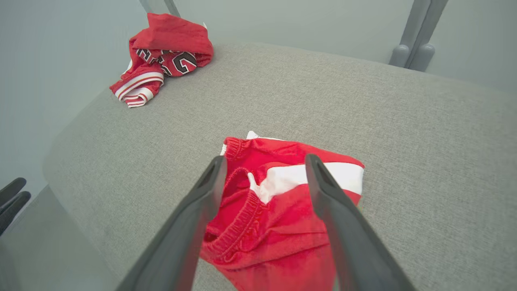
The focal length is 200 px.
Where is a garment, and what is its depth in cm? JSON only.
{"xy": [171, 49], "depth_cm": 35.2}
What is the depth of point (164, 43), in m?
0.341
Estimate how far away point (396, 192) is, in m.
0.205
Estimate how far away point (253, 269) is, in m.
0.166
